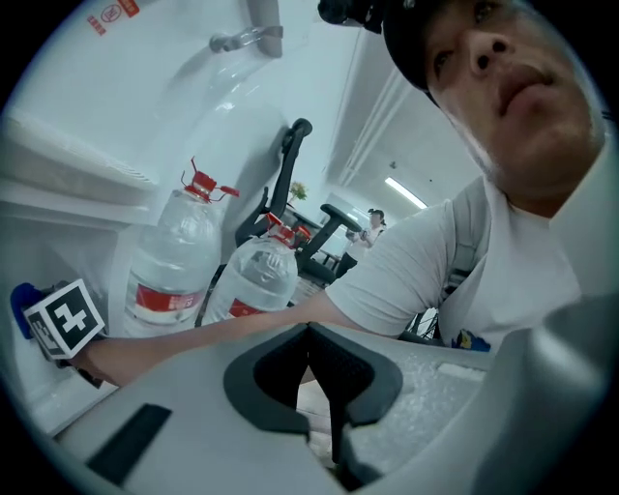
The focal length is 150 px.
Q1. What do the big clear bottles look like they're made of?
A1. Clear plastic.

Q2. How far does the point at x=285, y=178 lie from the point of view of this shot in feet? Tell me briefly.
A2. That's 2.2 feet.

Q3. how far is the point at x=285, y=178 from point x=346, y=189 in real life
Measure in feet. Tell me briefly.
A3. roughly 12.7 feet

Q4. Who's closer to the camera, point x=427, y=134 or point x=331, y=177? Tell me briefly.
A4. Point x=427, y=134 is nearer.

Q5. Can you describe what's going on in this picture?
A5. A person in a white T-shirt and dark cap leans in close to the camera, reaching an arm across the view with a black-and-white patterned cube at the wrist. Behind the arm are two big clear bottles with red caps, and farther back another person stands in a bright room with a ceiling light. The dark jaws of a gripper show at the bottom.

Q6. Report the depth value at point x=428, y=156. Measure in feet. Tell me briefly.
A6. About 6.6 feet from the camera.

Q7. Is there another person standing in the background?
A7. Yes, there is.

